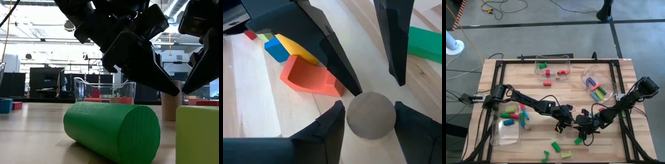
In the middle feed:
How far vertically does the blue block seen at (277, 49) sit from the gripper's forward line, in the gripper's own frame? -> The gripper's vertical error to the blue block seen at (277, 49), expressed in its own frame, is 1.3 in up.
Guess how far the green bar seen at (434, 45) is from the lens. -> The distance from the camera to the green bar seen at (434, 45) is 6.2 in.
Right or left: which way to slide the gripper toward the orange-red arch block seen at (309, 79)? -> To reach the orange-red arch block seen at (309, 79), the hand has to go left.
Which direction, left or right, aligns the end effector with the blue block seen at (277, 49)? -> To center on the blue block seen at (277, 49), the arm must translate left.
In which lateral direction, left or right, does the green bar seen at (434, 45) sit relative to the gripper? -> The lateral correction needed for the green bar seen at (434, 45) is to the right.
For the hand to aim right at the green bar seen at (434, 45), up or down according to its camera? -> In the wrist camera frame, the gripper points at the green bar seen at (434, 45) by going up.
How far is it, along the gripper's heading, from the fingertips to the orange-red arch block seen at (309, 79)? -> Along the gripper's pointing direction, the orange-red arch block seen at (309, 79) lies ahead of the fingertips by 2.2 in.
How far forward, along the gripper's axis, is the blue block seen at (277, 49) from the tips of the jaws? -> Along the gripper's pointing direction, the blue block seen at (277, 49) lies ahead of the fingertips by 3.2 in.
